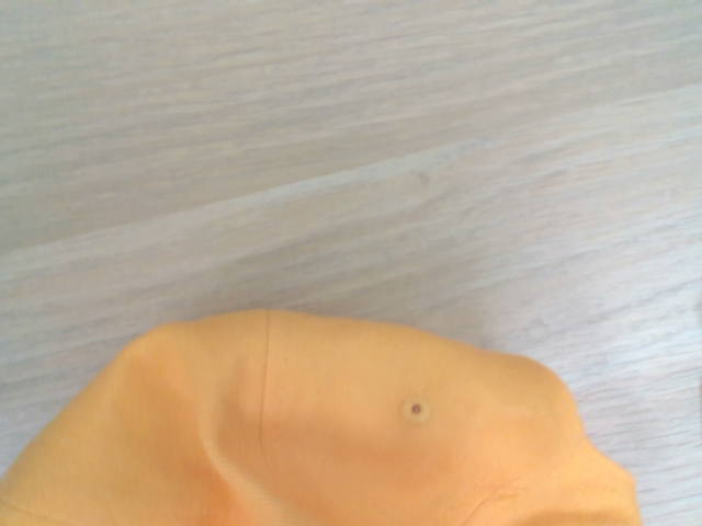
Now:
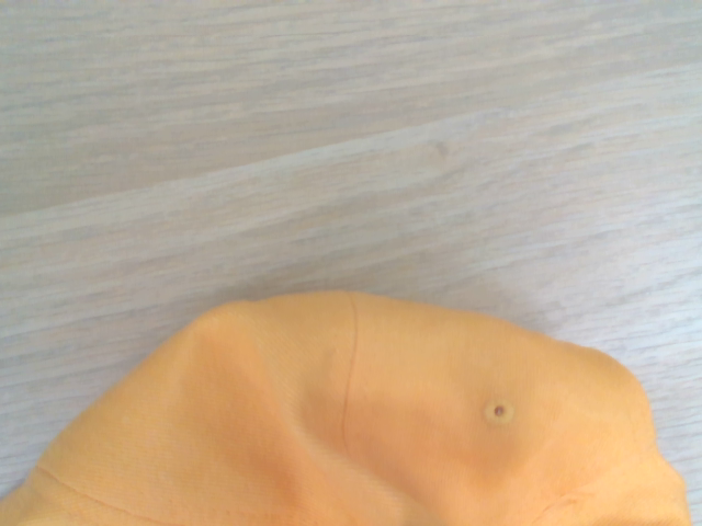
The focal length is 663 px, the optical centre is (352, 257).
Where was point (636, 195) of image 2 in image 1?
[611, 217]
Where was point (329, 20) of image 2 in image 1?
[315, 62]
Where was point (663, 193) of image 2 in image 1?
[636, 214]
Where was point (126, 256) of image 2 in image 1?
[128, 286]
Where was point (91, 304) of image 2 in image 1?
[95, 332]
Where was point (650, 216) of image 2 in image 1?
[626, 236]
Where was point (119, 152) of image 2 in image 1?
[120, 189]
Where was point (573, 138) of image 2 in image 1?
[548, 165]
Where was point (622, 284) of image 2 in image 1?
[601, 302]
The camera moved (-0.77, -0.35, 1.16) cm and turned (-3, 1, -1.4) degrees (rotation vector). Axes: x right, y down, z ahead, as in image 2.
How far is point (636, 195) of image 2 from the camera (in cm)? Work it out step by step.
In image 1: (611, 217)
Lens distortion: small
Without the rotation = (611, 217) rotated by (3, -1, 1.4) degrees = (600, 189)
Shift in x = 600 − 636 = -36 px
Pixels from centre = 600 − 352 = 248 px
Depth = (focal length × move right − pixels from centre × move ahead) / shift = (663 × (-0.77) − 248 × 1.16) / (-36) = (-510.51 − 287.68) / (-36) = -798.19 / (-36) = 22.2 cm
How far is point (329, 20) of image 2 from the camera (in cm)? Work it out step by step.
In image 1: (315, 62)
Lens distortion: small
Without the rotation = (315, 62) rotated by (3, -1, 1.4) degrees = (308, 22)
Shift in x = 308 − 329 = -21 px
Pixels from centre = 308 − 352 = -44 px
Depth = (focal length × move right − pixels from centre × move ahead) / shift = (663 × (-0.77) − (-44) × 1.16) / (-21) = (-510.51 − (-51.04)) / (-21) = -459.47 / (-21) = 21.9 cm
